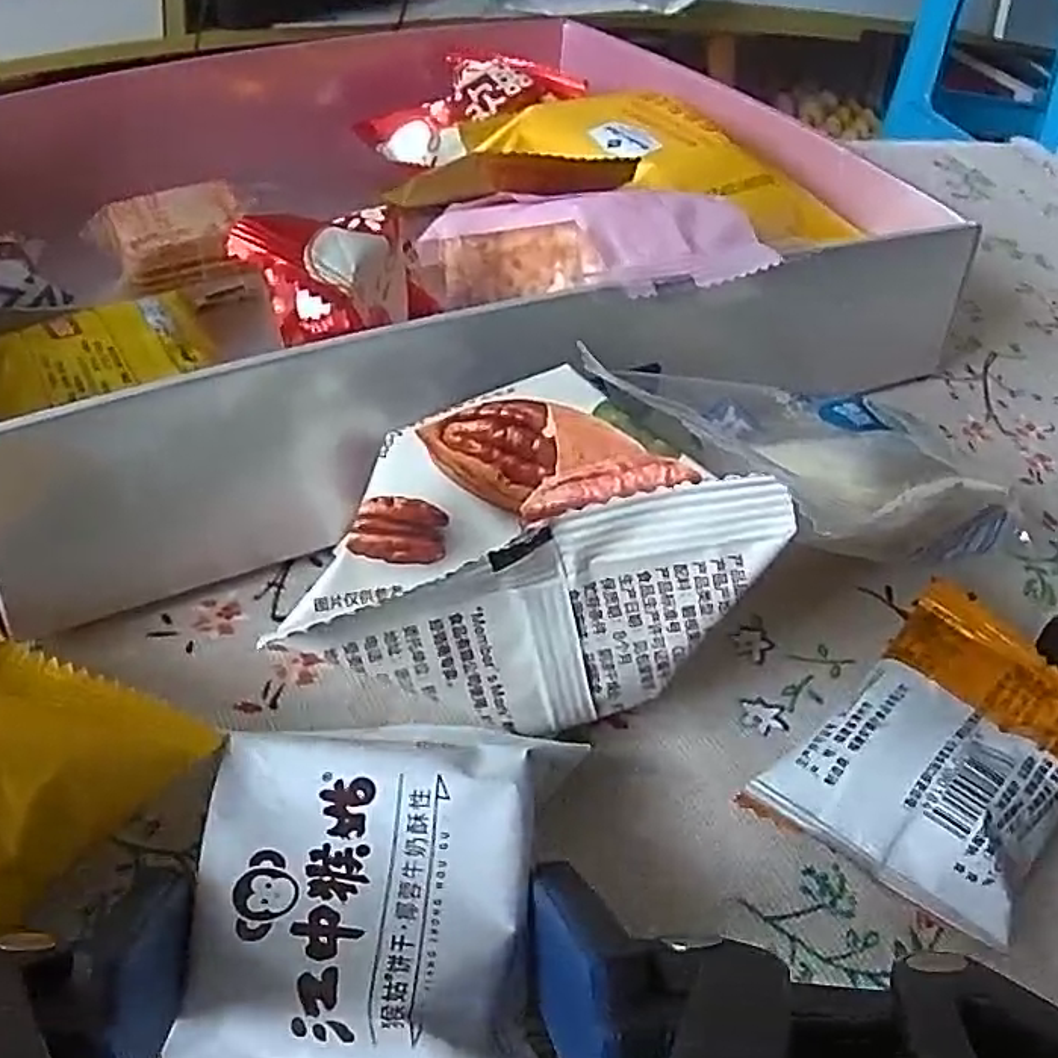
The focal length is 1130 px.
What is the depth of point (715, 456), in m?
0.159
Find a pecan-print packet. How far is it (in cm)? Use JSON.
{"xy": [548, 574], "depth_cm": 16.3}
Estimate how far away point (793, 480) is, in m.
0.157
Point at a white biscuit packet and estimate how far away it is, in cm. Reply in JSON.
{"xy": [367, 937], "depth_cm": 13.6}
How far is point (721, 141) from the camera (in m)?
0.276
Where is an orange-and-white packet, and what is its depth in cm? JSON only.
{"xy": [937, 772], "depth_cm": 16.2}
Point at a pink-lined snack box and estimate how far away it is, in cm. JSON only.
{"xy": [315, 445], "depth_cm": 20.1}
